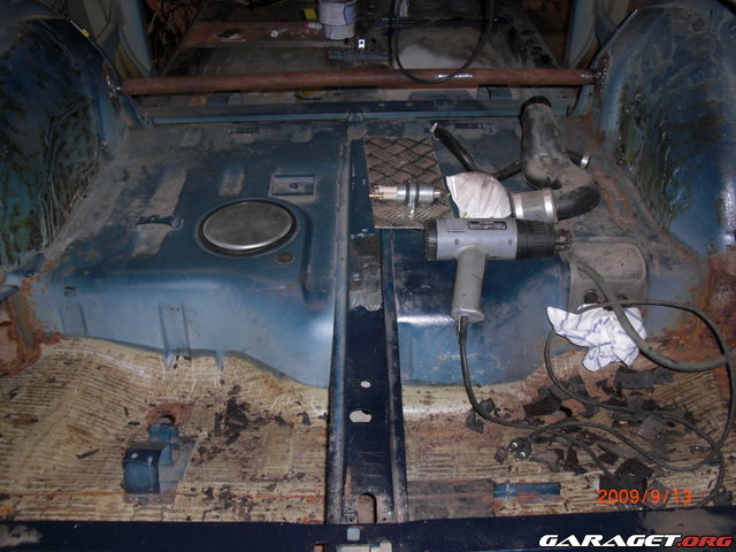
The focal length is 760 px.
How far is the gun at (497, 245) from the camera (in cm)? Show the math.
Endpoints: (424, 239), (571, 239)
True size ≈ 23.5 cm
Size in the image = 571 − 424 = 147 px
Depth = focal length × true size / size in the image = 760 × 23.5 / 147 = 121.5 cm
